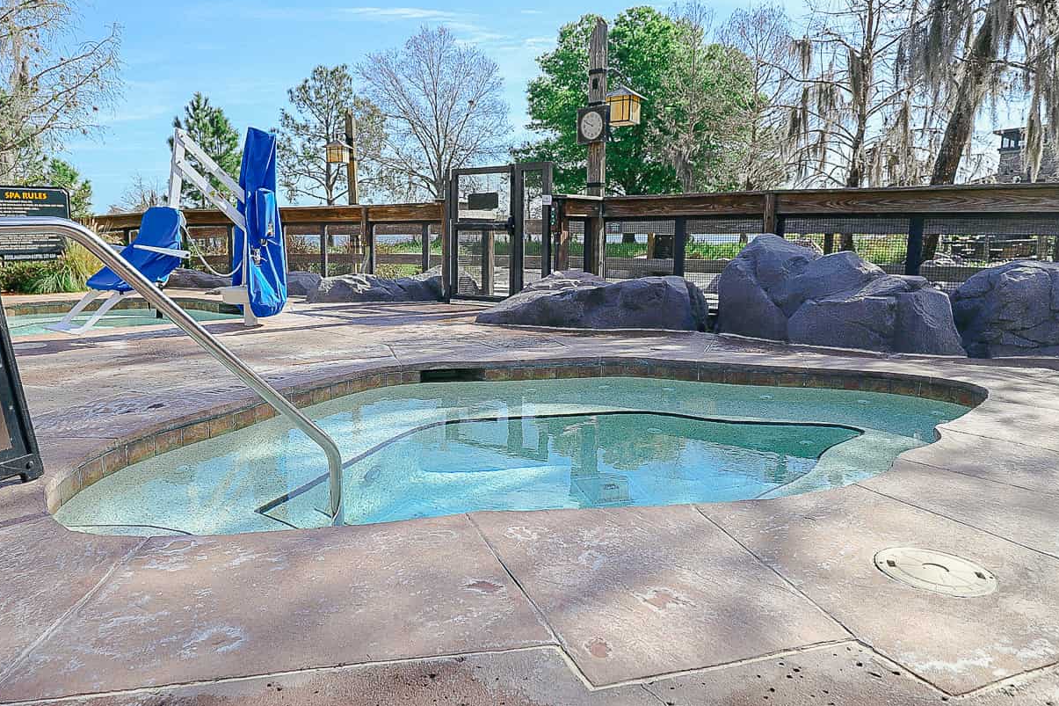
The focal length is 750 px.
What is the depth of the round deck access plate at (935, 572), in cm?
183.4
